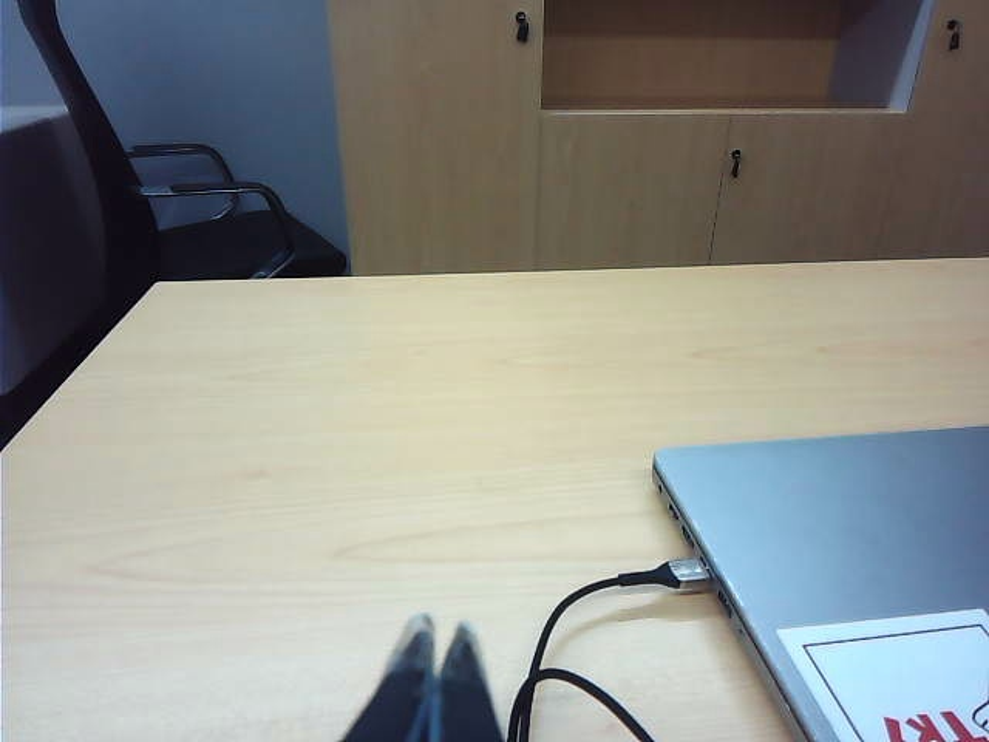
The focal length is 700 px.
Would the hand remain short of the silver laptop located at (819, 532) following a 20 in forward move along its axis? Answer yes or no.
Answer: No
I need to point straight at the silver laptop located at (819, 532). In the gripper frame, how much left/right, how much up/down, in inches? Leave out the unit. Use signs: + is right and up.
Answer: (+6.0, -5.7)
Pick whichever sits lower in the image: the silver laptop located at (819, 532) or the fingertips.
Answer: The fingertips
